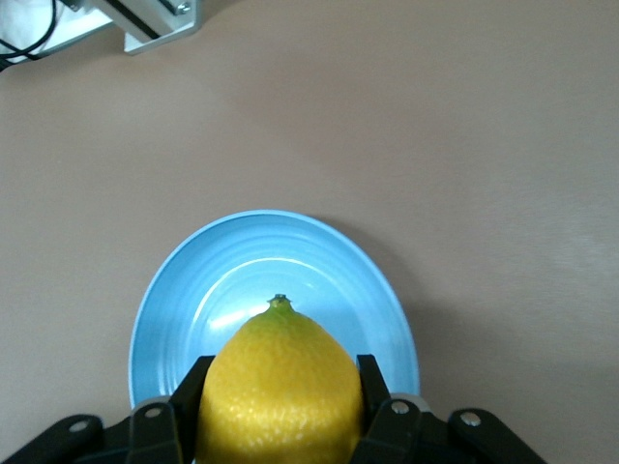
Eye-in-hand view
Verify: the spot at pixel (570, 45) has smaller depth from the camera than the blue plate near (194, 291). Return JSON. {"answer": true}
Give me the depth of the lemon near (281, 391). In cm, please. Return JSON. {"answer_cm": 11.6}
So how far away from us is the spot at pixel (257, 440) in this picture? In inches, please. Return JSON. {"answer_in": 4.3}
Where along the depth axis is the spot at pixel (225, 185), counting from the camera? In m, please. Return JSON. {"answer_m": 0.284}
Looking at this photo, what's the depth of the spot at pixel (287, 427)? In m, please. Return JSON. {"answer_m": 0.110}
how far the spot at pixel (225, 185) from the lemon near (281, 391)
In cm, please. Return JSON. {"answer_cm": 19.7}
